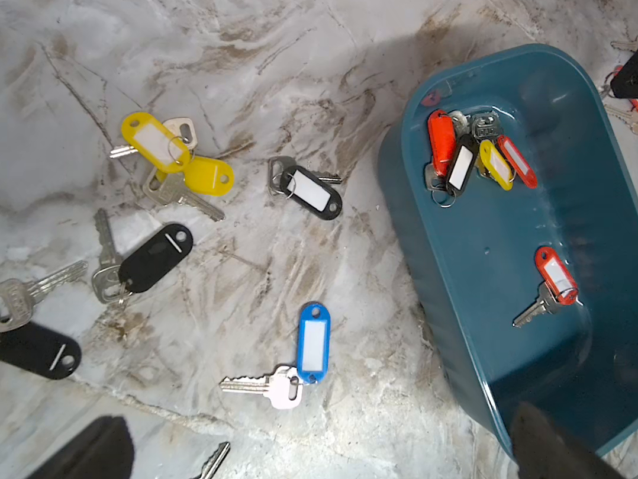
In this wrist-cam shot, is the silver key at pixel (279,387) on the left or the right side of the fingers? Left, I think.
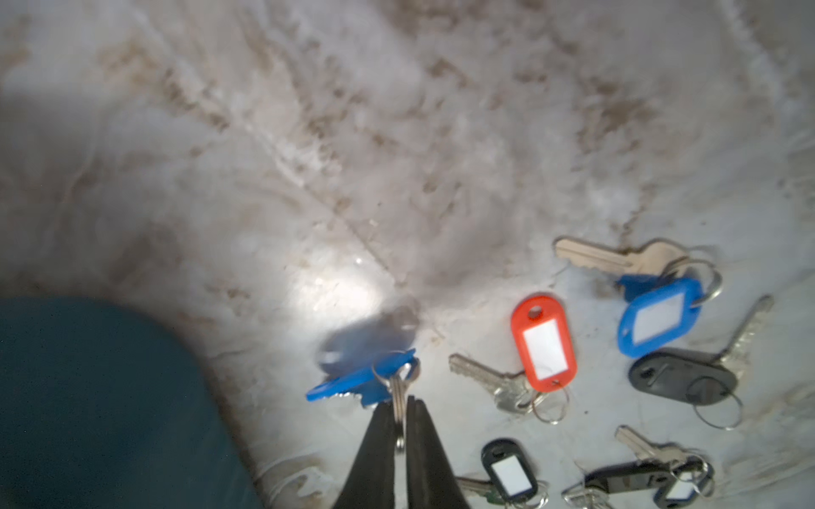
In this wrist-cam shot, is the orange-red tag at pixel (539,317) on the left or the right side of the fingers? Right, I think.
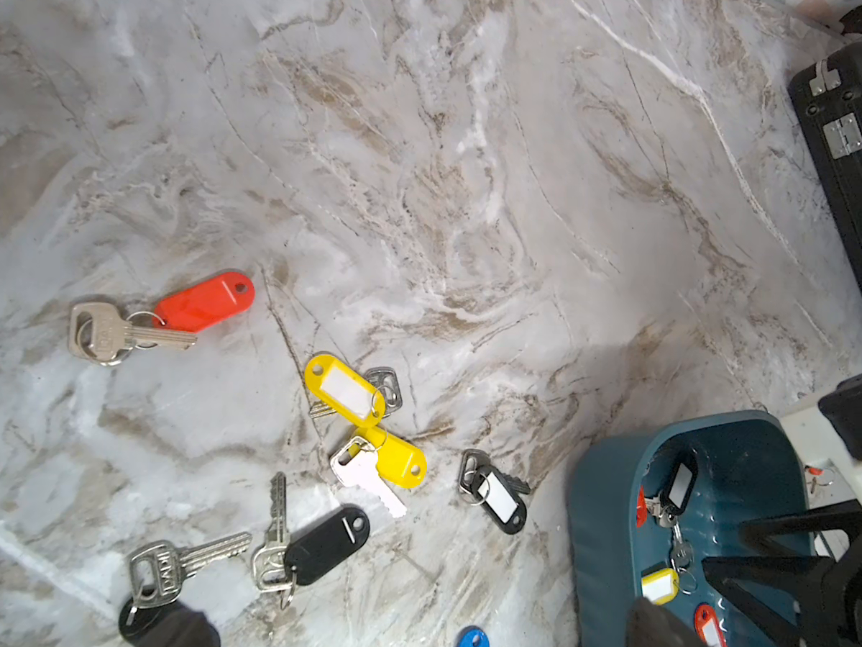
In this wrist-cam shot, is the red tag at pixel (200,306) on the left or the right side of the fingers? Left, I think.
